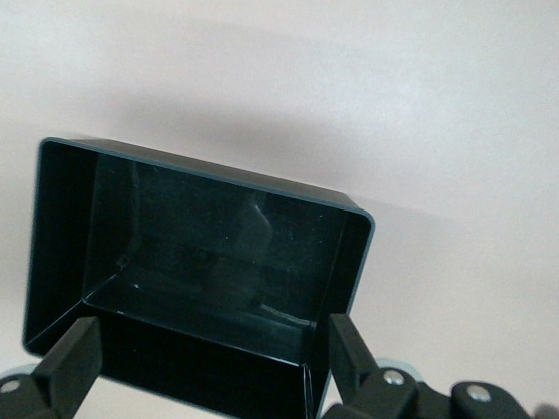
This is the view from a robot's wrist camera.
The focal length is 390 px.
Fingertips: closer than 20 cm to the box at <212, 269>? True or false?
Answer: false
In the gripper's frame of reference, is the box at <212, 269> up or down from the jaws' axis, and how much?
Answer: 8.2 cm down
